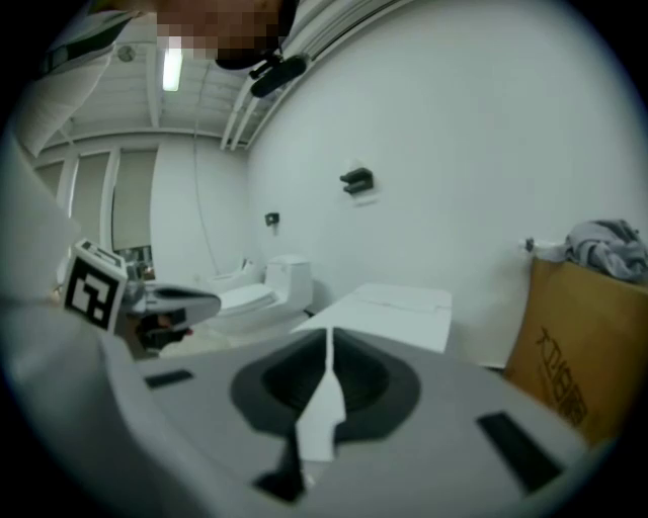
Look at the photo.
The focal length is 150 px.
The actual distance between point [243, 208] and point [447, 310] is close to 2.9 meters.
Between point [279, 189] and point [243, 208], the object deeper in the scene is point [243, 208].
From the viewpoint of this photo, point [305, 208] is 1.3 meters away.
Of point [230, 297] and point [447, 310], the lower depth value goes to point [447, 310].
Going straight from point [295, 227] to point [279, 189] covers 0.5 meters.
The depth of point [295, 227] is 1.4 meters.
